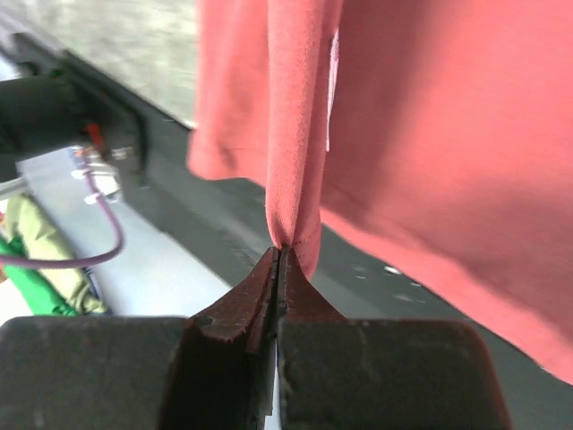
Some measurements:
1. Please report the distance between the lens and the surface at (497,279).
roughly 152 mm
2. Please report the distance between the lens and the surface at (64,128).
roughly 293 mm
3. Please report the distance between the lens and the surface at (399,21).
roughly 130 mm
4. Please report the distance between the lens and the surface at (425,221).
roughly 161 mm
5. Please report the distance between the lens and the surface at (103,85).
roughly 286 mm
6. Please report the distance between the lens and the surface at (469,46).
roughly 120 mm
